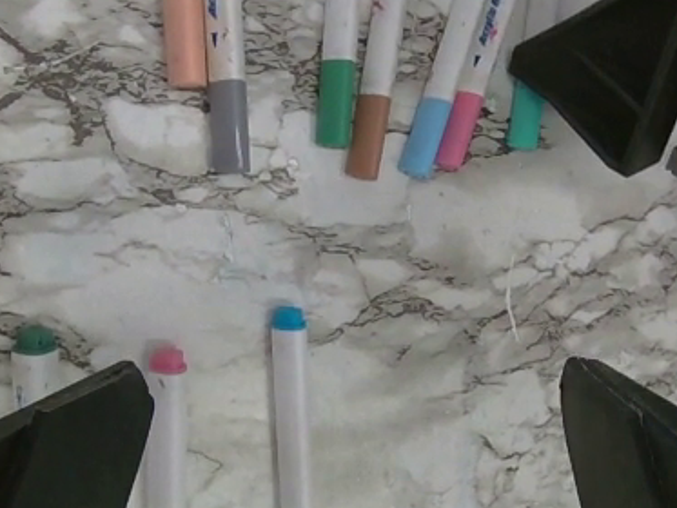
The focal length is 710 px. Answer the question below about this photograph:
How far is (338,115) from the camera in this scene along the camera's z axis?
25.8 cm

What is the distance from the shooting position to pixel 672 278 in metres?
0.354

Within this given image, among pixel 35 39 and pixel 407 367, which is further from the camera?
pixel 407 367

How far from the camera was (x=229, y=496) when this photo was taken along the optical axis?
10.28 inches

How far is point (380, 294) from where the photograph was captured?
281 millimetres

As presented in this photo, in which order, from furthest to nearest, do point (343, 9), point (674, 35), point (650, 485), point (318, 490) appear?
point (318, 490) > point (343, 9) > point (674, 35) > point (650, 485)

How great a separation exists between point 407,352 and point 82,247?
0.427ft

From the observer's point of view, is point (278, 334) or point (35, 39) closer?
point (35, 39)

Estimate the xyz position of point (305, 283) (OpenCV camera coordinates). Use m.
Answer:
(-0.012, 0.011, 0.267)

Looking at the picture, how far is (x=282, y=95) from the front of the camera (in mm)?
258

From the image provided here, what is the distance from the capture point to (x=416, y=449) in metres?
0.295

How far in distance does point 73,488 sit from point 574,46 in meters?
0.228

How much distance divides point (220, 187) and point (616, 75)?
145 mm

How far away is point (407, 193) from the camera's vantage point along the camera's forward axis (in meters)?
0.283

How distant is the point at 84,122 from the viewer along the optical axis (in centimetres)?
23.1

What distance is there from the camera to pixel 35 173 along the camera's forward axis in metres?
0.226

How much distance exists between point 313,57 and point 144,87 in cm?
6.1

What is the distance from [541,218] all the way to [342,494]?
0.147m

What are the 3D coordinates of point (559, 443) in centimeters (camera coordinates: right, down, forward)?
(10.6, 9.1, 33.0)

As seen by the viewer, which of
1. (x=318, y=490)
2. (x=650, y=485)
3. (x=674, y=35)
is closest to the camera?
(x=650, y=485)

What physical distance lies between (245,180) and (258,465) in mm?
105

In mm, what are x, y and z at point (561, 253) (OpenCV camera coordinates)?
(102, 0, 320)
